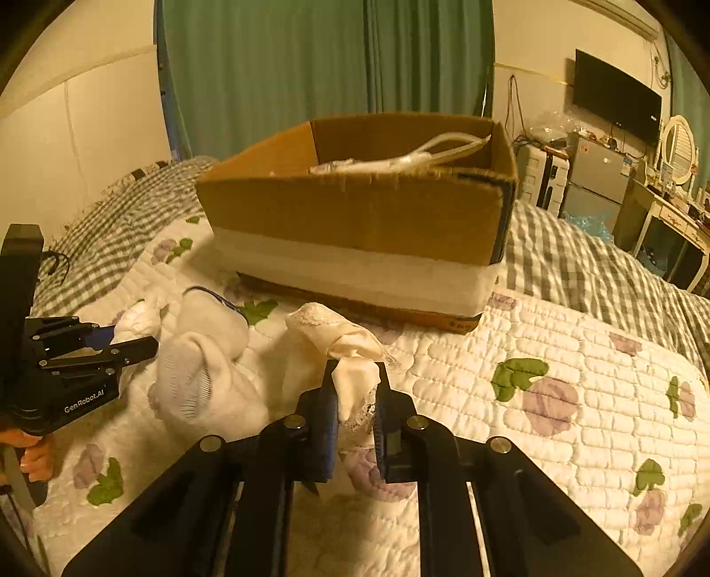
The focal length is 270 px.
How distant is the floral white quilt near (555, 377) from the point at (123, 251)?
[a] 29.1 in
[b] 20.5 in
b
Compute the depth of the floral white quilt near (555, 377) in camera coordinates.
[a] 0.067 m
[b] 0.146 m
b
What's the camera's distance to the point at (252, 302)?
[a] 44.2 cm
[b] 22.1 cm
b
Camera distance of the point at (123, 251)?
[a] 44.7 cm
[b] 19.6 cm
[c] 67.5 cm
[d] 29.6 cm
d
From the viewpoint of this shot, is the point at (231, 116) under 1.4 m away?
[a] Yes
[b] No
a
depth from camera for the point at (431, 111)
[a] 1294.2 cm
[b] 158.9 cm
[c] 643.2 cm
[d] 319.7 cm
b
